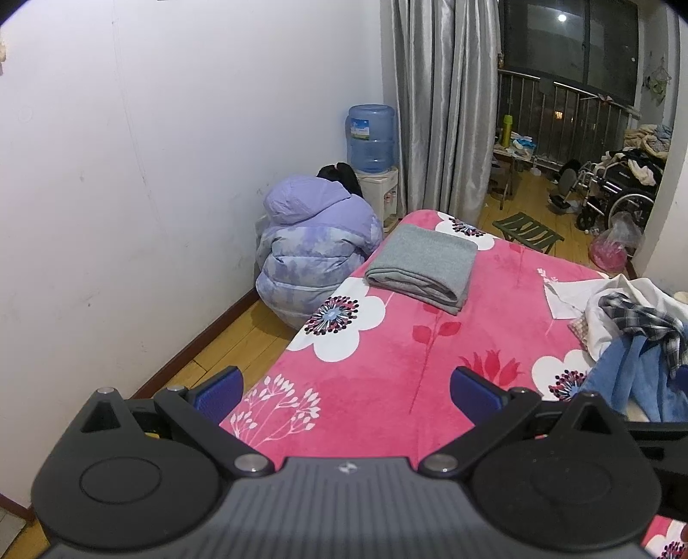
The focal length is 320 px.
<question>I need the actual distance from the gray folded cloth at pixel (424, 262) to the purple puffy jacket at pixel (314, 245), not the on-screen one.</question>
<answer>About 42.6 cm.</answer>
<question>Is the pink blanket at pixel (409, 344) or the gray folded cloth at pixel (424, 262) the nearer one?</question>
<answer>The pink blanket.</answer>
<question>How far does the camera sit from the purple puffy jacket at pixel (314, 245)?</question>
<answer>About 106.0 cm.</answer>
